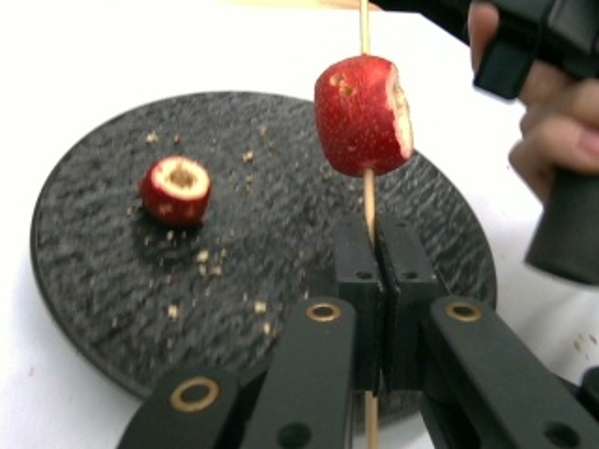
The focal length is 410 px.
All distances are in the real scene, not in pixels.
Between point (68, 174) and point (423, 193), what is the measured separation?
0.18 metres

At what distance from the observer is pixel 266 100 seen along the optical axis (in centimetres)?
26.2

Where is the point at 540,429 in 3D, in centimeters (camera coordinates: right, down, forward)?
(2.7, 2.3, 4.3)

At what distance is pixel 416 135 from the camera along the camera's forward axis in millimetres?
317

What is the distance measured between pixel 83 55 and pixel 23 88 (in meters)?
0.06

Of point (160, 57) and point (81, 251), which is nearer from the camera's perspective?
point (81, 251)

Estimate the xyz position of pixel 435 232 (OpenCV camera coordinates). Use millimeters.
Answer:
(73, 5, 214)

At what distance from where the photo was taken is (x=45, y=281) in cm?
14.3

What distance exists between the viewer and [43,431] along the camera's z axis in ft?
0.44

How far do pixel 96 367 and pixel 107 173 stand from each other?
97 millimetres

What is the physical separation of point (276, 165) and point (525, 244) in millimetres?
165

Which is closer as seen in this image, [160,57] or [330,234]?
[330,234]

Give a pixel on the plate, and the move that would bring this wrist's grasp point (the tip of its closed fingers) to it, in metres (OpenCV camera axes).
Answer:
(98, 279), offset (-0.091, 0.013, 0.041)

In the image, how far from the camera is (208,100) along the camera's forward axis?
0.815ft

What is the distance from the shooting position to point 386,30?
47.5 centimetres

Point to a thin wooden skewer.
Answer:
[367,193]

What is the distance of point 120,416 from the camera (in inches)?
5.51

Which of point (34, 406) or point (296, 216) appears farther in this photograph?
point (296, 216)

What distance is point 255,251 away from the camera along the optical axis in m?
0.19
